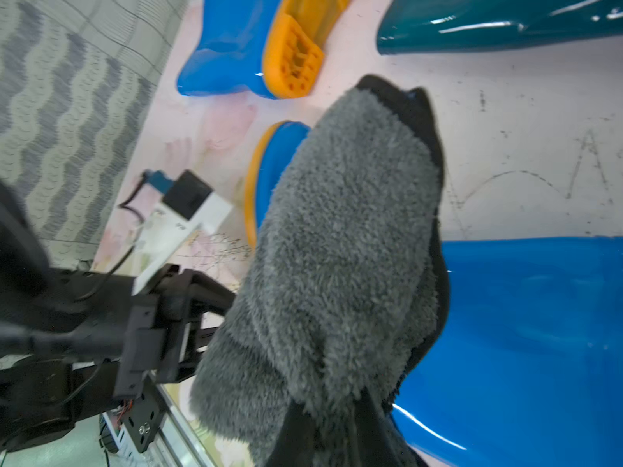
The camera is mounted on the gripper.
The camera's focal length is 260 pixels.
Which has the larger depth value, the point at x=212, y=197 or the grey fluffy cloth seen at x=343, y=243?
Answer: point at x=212, y=197
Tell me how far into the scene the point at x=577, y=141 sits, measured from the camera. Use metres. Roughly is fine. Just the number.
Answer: 0.19
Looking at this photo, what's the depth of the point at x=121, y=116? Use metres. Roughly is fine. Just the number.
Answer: 0.56
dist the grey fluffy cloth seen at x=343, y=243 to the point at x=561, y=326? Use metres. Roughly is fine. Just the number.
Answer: 0.20
